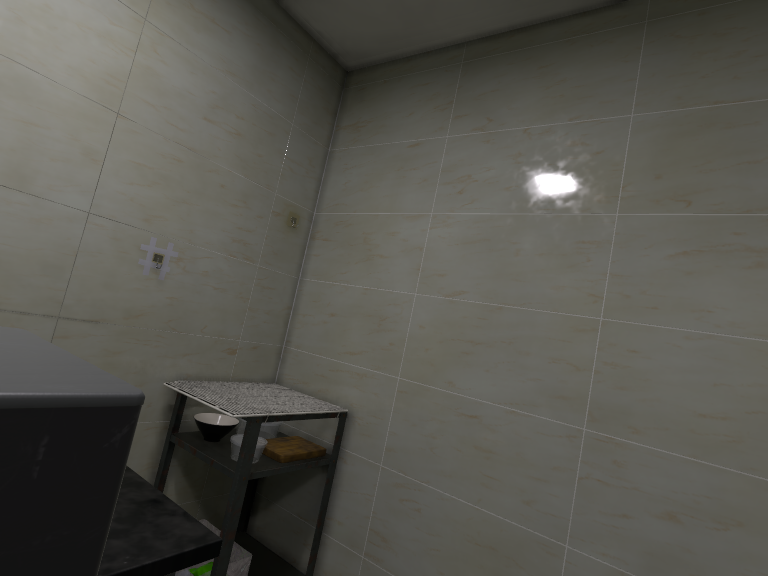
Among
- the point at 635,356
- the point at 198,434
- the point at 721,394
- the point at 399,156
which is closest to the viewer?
the point at 721,394

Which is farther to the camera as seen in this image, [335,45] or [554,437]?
[335,45]

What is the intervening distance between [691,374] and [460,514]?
0.737m

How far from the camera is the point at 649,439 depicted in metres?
1.047

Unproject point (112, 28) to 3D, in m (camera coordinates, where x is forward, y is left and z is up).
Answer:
(1.191, 0.764, 0.730)

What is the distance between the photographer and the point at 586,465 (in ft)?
3.643

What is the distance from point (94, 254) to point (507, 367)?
125.1cm

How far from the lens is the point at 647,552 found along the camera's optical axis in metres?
1.004

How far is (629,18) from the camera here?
1.289 meters

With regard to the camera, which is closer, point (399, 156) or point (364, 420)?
point (364, 420)

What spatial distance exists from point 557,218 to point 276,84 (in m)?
1.174

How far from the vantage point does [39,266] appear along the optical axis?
1.114 meters

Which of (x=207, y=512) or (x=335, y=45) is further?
(x=335, y=45)

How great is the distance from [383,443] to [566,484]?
59.0 centimetres

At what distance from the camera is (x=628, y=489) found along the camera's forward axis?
1.050 m

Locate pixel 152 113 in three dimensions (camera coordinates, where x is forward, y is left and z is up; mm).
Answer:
(1299, 711, 536)

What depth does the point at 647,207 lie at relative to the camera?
3.791 ft

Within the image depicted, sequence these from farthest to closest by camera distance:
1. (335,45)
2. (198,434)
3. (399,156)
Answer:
(335,45) → (399,156) → (198,434)

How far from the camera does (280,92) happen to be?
5.494ft

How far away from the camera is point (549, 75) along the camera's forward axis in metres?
1.397

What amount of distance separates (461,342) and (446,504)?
19.52 inches

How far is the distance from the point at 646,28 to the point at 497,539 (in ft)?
5.085

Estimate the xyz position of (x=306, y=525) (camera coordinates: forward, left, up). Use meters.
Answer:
(1.568, 0.287, -0.881)
